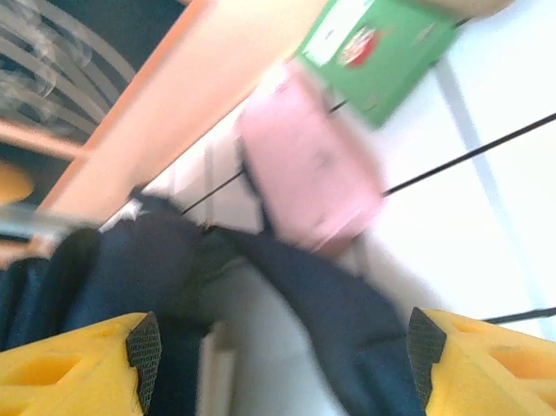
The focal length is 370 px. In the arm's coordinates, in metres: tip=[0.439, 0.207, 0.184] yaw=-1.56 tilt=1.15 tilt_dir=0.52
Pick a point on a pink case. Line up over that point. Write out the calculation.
Pink case: at (318, 184)
Going straight down, the gripper lands at: (519, 350)
Offset right in the image ≈ -0.098 m
Offset up in the image ≈ 0.125 m
Image right, in the arm's axes = (cos(yaw), sin(yaw)) = (cos(-1.56), sin(-1.56)) = (0.011, -1.000)
Image up, in the arm's axes = (-sin(yaw), cos(yaw)) = (1.000, 0.011)
Move = offset right · image right + offset up · image up = -0.098 · (0.011, -1.000) + 0.125 · (1.000, 0.011) = (0.124, 0.099) m
Goal = tip + move = (0.439, 0.207) + (0.124, 0.099) = (0.563, 0.306) m
Length of the move = √(0.124² + 0.099²) = 0.159 m
Lined up before moving (within 0.02 m)? 0.159 ≥ 0.02, so no
